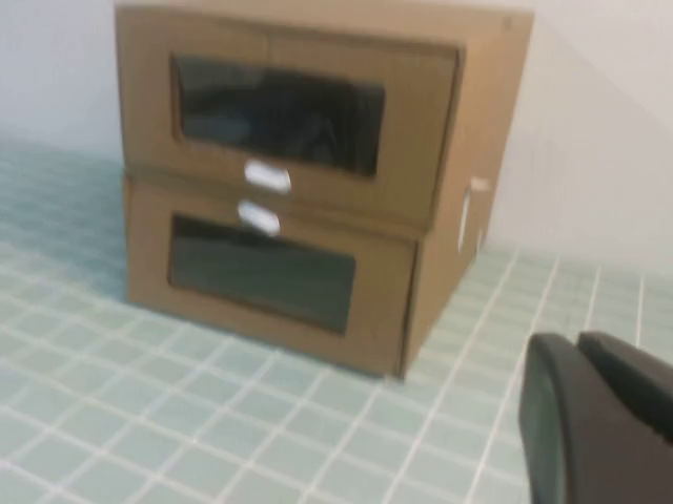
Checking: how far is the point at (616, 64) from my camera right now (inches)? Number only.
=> 27.2
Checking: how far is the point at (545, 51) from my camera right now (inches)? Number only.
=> 28.0
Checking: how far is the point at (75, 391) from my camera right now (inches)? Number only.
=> 19.9
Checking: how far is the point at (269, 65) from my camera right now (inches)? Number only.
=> 18.8
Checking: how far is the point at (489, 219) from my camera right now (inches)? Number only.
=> 31.8
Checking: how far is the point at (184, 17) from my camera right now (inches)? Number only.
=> 19.2
